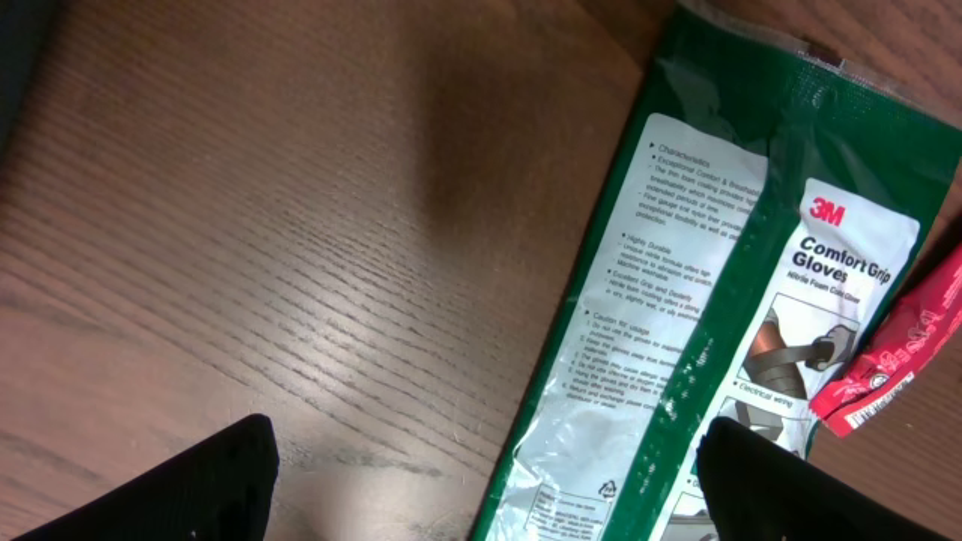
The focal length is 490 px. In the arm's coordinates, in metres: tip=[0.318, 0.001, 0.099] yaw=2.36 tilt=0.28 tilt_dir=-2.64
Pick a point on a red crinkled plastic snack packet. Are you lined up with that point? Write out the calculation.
Red crinkled plastic snack packet: pixel (920, 325)
Going straight down, the gripper lands at: (461, 303)
Error right in the image ≈ 0.192 m
Error up in the image ≈ -0.007 m
Image right, in the arm's axes = (cos(yaw), sin(yaw)) = (cos(2.36), sin(2.36)) = (-0.710, 0.704)
Image up, in the arm's axes = (-sin(yaw), cos(yaw)) = (-0.704, -0.710)
Move = error right * image right + error up * image up = 0.192 * (-0.710, 0.704) + (-0.007) * (-0.704, -0.710) = (-0.131, 0.140) m
Target = tip + move = (0.318, 0.001) + (-0.131, 0.140) = (0.187, 0.141) m
Distance to move = sqrt((-0.131)^2 + 0.140^2) = 0.192 m
Lined up (within 0.02 m)? 0.192 >= 0.02, so no
